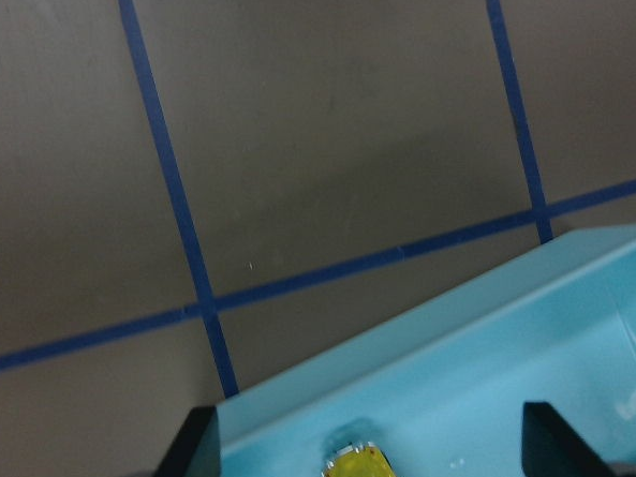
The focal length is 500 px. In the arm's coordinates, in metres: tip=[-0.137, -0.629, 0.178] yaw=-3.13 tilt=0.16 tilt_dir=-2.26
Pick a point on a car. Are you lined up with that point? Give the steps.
Car: at (360, 468)
Spot straight below the gripper: (322, 322)
Error right in the image ≈ 0.023 m
Error up in the image ≈ -0.095 m
Image right, in the arm's axes = (cos(yaw), sin(yaw)) = (cos(-3.13), sin(-3.13)) = (-1.000, -0.012)
Image up, in the arm's axes = (-sin(yaw), cos(yaw)) = (0.012, -1.000)
Move = error right * image right + error up * image up = 0.023 * (-1.000, -0.012) + (-0.095) * (0.012, -1.000) = (-0.024, 0.095) m
Goal = tip + move = (-0.137, -0.629) + (-0.024, 0.095) = (-0.161, -0.534) m
Length of the move = sqrt((-0.024)^2 + 0.095^2) = 0.098 m
Lined up (within 0.02 m)? 0.098 >= 0.02, so no
